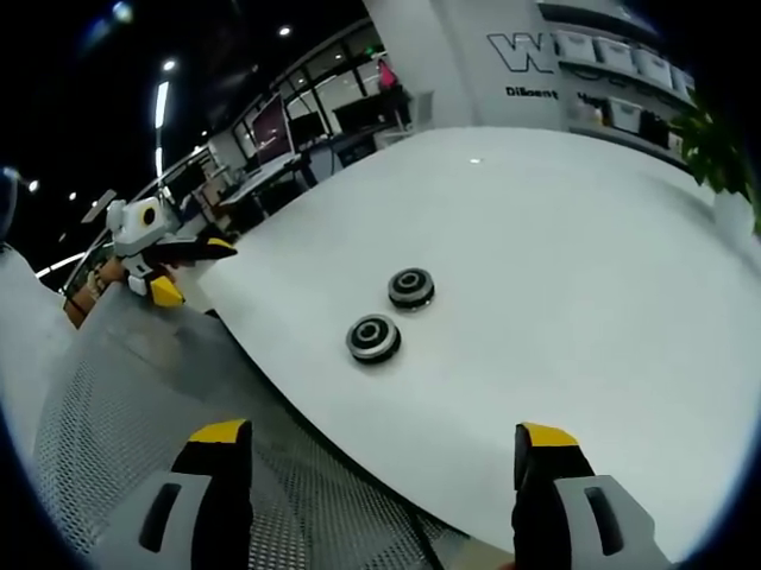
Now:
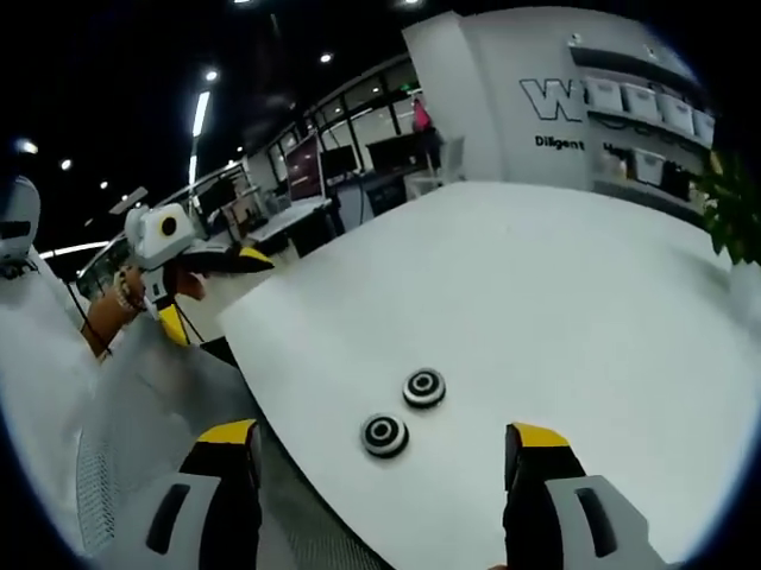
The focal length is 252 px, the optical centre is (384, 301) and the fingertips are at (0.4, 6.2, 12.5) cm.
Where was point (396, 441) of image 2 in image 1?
[386, 342]
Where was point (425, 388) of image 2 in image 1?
[411, 285]
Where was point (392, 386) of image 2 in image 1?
[377, 294]
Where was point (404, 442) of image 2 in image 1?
[396, 343]
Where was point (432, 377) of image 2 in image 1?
[418, 274]
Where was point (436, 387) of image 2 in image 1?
[424, 284]
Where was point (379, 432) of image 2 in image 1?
[367, 334]
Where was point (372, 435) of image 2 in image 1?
[359, 337]
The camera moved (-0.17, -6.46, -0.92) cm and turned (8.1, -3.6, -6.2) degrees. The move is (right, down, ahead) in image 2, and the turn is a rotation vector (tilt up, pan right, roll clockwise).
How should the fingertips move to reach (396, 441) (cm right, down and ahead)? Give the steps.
In image 1: (386, 342)
Lens distortion: too large to triangulate
Estimated depth ≈ 19.6 cm
Right of the camera ≈ 1.1 cm
Down from the camera ≈ 12.3 cm
From the fingertips = (right, down, depth) − fingertips = (1.1, 12.3, 19.6) − (0.4, 6.2, 12.5) = (0.7, 6.1, 7.1) cm
If I closed now, would that point be between the fingertips? no
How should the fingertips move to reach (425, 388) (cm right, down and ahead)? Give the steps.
In image 1: (411, 285)
Lens distortion: too large to triangulate
Estimated depth ≈ 23.1 cm
Right of the camera ≈ 4.0 cm
Down from the camera ≈ 8.5 cm
From the fingertips = (right, down, depth) − fingertips = (4.0, 8.5, 23.1) − (0.4, 6.2, 12.5) = (3.6, 2.3, 10.6) cm
If I closed now, would that point be between the fingertips? no
